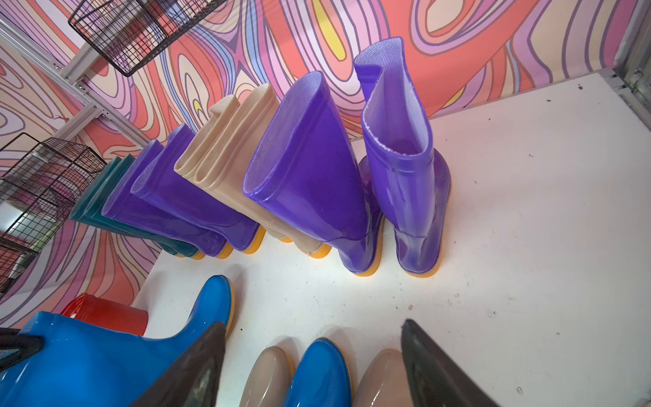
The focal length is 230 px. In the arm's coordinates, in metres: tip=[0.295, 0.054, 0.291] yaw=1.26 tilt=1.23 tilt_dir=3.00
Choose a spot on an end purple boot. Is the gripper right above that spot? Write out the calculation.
End purple boot: pixel (410, 171)
Going straight down, the gripper lands at: (412, 392)
Offset right in the image ≈ 0.058 m
Offset up in the image ≈ 0.087 m
Image right, in the arm's axes = (cos(yaw), sin(yaw)) = (cos(1.26), sin(1.26)) = (0.306, 0.952)
Image up, in the arm's axes = (-sin(yaw), cos(yaw)) = (-0.952, 0.306)
Move = offset right × image right + offset up × image up = 0.058 × (0.306, 0.952) + 0.087 × (-0.952, 0.306) = (-0.065, 0.082) m
New position = tip + move = (0.295, 0.054) + (-0.065, 0.082) = (0.230, 0.136) m
Distance to move = √((-0.065)² + 0.082²) = 0.105 m
Lined up (within 0.02 m)? 0.105 ≥ 0.02, so no
